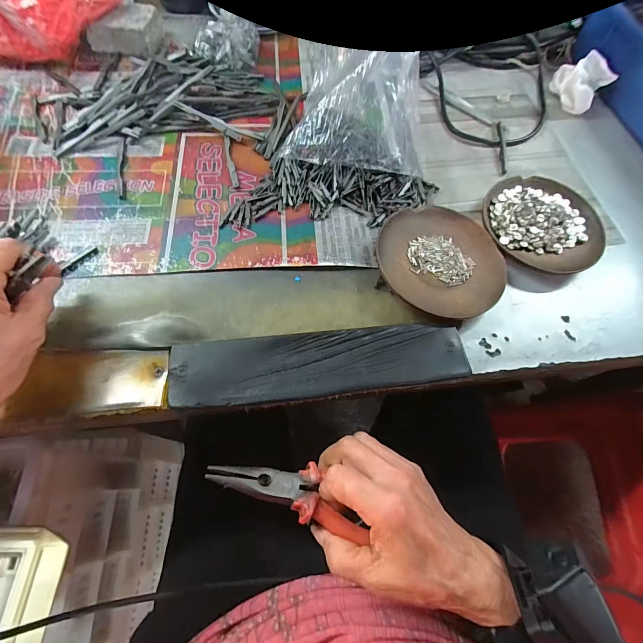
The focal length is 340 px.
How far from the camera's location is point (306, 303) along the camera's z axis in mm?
290

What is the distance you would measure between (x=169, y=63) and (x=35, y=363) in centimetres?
33.7

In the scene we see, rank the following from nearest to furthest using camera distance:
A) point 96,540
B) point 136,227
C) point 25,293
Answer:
1. point 25,293
2. point 136,227
3. point 96,540

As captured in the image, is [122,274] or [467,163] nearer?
[122,274]

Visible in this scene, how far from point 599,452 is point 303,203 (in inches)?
19.86

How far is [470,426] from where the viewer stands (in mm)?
510

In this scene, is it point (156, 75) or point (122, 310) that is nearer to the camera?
point (122, 310)

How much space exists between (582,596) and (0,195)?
542 mm

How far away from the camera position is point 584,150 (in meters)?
0.398

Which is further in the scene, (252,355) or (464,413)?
(464,413)

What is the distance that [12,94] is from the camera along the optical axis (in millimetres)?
376

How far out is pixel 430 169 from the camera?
1.212 feet

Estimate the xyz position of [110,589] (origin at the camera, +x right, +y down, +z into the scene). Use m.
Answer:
(-0.303, 0.384, 0.486)

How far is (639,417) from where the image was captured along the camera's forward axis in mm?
418

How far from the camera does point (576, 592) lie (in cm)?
18.9

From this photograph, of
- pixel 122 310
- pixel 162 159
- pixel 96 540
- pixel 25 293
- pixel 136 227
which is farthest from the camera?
pixel 96 540

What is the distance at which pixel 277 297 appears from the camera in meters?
0.290

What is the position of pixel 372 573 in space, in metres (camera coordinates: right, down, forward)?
(0.032, 0.156, 0.210)

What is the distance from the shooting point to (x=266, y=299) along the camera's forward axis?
0.945ft

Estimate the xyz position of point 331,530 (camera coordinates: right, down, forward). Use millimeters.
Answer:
(7, 143, 231)

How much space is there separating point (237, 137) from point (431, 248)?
238 mm

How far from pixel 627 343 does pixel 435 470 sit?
0.353 metres

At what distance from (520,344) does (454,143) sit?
246 millimetres
